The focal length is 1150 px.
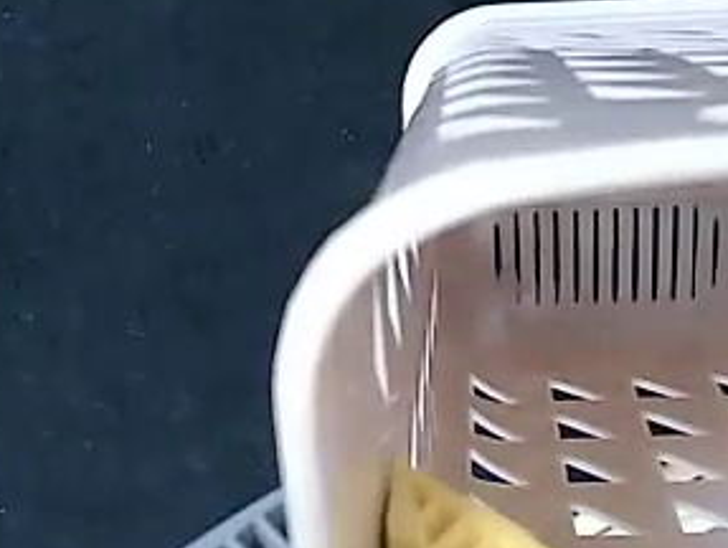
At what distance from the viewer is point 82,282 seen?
238 millimetres

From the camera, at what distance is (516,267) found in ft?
0.746

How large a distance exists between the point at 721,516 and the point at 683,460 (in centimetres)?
1.5

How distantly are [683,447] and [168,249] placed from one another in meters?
0.108

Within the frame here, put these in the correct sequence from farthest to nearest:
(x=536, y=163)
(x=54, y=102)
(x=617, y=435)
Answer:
1. (x=54, y=102)
2. (x=617, y=435)
3. (x=536, y=163)

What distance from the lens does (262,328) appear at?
9.37 inches

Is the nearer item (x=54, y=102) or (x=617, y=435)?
(x=617, y=435)

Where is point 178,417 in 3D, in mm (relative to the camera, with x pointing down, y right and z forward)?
(30, -39, 243)

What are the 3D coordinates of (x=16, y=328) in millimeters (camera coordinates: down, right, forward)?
(11, -71, 240)

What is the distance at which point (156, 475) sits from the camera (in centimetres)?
24.6

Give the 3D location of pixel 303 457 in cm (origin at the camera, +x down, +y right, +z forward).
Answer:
(1.4, -0.5, 8.7)

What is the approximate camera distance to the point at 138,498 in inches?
9.72

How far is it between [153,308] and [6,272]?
0.030m

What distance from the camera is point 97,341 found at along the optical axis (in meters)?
0.240

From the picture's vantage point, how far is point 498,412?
21.1cm

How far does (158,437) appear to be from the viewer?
0.800 ft

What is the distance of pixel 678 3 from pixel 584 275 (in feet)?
0.180

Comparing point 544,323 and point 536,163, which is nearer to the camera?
point 536,163

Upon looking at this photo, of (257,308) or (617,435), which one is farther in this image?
(257,308)

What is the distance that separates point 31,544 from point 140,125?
3.67 inches

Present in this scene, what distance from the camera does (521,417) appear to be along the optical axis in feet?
0.688

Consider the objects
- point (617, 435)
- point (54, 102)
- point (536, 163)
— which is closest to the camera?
point (536, 163)

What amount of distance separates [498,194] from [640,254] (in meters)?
0.153
